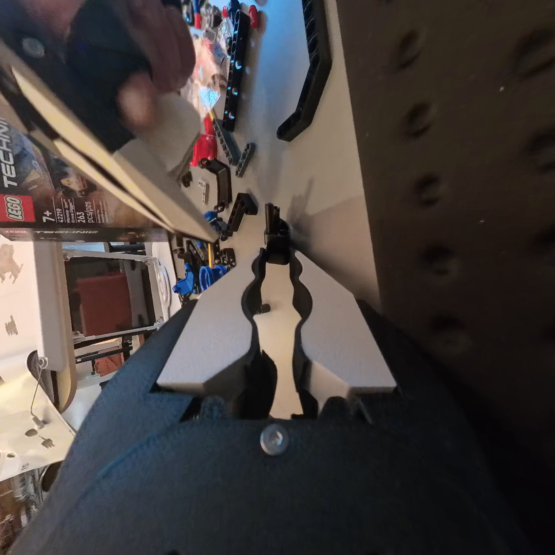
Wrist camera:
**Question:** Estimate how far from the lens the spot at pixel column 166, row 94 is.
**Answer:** 0.126 m

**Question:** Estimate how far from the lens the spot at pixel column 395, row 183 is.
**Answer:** 0.081 m

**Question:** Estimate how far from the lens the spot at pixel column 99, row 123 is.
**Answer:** 0.099 m

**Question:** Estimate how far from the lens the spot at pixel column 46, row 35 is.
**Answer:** 0.090 m

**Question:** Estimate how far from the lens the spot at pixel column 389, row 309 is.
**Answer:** 0.089 m

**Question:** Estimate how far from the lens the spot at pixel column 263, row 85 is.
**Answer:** 0.159 m

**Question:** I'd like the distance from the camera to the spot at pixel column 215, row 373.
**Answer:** 0.066 m

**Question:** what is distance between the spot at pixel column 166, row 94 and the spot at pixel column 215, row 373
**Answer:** 0.147 m

